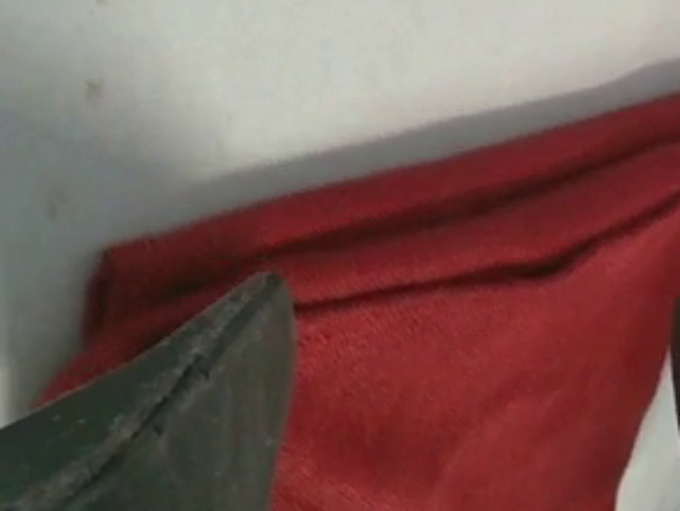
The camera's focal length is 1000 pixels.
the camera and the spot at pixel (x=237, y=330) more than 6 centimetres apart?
yes
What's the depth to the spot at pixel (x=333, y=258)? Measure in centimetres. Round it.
18 centimetres
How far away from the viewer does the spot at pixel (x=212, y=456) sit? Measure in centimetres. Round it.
11 centimetres
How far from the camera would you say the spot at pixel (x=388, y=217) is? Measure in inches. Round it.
7 inches
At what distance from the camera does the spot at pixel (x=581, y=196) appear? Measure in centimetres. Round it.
23 centimetres
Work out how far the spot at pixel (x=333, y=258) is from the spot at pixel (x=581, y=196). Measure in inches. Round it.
3 inches
